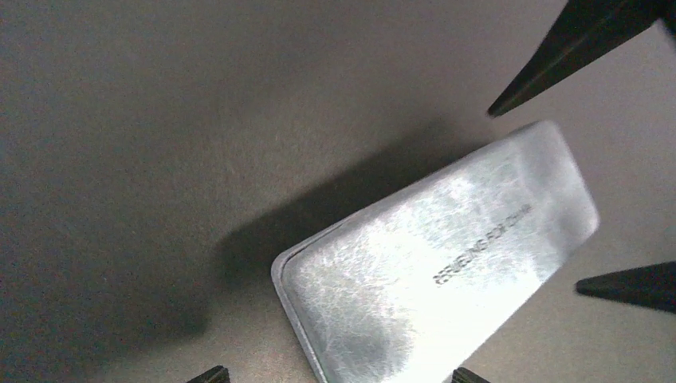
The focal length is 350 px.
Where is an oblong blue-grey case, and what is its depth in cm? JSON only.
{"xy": [402, 283], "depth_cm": 12.1}
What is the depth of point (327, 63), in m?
0.159
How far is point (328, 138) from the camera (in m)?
0.155
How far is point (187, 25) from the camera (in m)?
0.135
